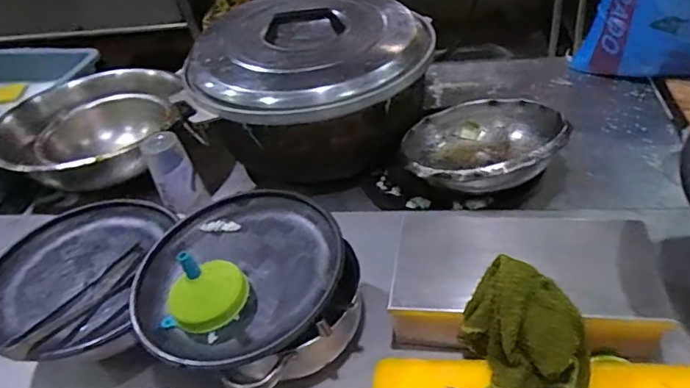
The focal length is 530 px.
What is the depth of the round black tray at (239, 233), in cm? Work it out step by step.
Edge pixels: (132, 284), (339, 282)
True size ≈ 24.9 cm
Apparent size = √((339 − 132)² + (284 − 282)²) = 207 px
Depth = focal length × true size / apparent size = 530 × 24.9 / 207 = 63.8 cm
